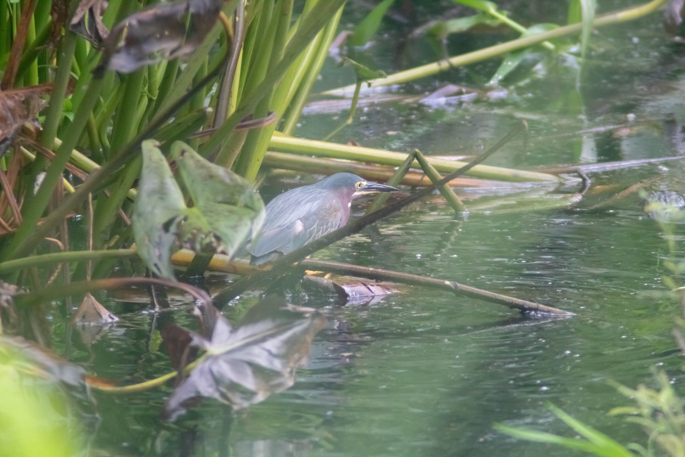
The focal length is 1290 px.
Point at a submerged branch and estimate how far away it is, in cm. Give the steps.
Location: (431, 284)
Edges: (301, 261), (575, 315)
Size in the image = √((575 − 301)² + (315 − 261)²) = 279 px
Real size ≈ 55.1 cm
Depth = focal length × real size ÷ size in the image = 1290 × 55.1 ÷ 279 = 254.8 cm
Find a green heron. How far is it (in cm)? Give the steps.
Location: (309, 213)
Edges: (247, 249), (391, 186)
Size in the image = √((391 − 247)² + (249 − 186)²) = 157 px
Real size ≈ 40.6 cm
Depth = focal length × real size ÷ size in the image = 1290 × 40.6 ÷ 157 = 333.6 cm
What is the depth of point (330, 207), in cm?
340.0
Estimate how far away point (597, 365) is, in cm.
247.8
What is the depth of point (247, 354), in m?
2.084
